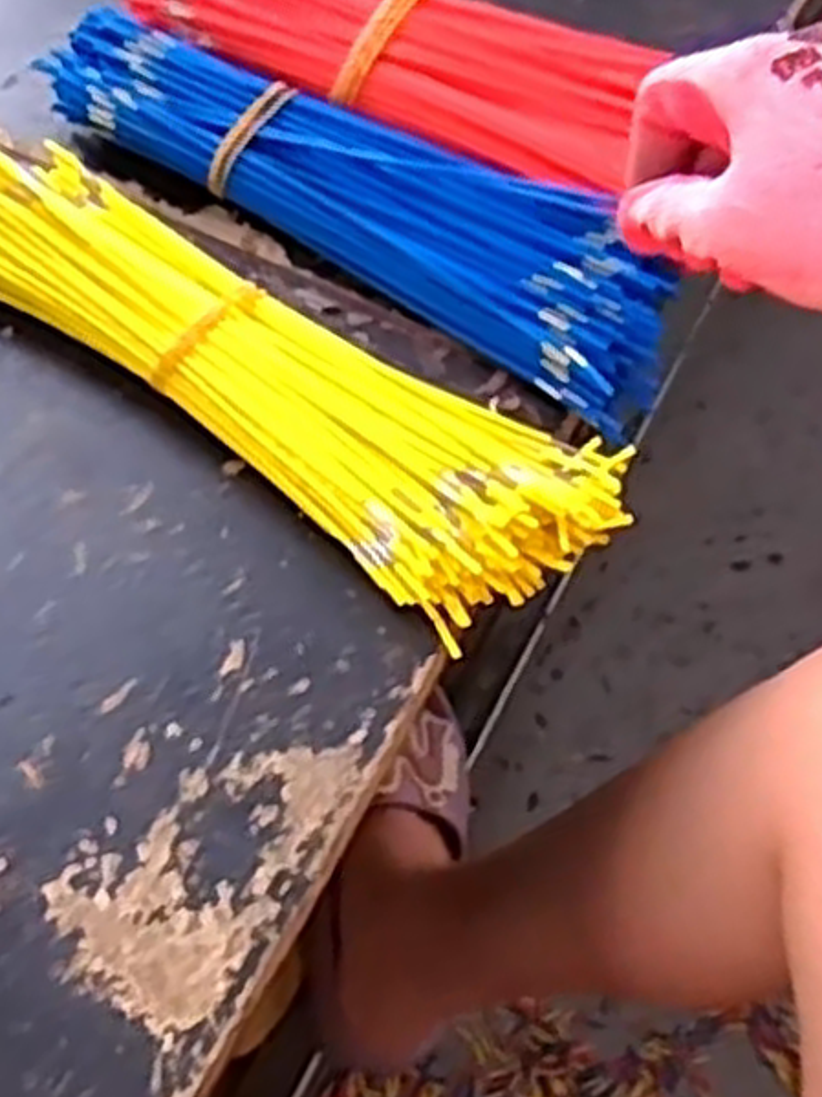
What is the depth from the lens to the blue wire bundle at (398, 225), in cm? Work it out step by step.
Opposite edges: (70, 31), (661, 379)
Physical size parallel to the image plane: about 24.8 cm
Size in the image = sqrt((661 - 70)^2 + (379 - 31)^2) = 686 px
Focal length: about 1330 px
Depth = focal length * physical size / size in the image = 1330 * 24.8 / 686 = 48.1 cm
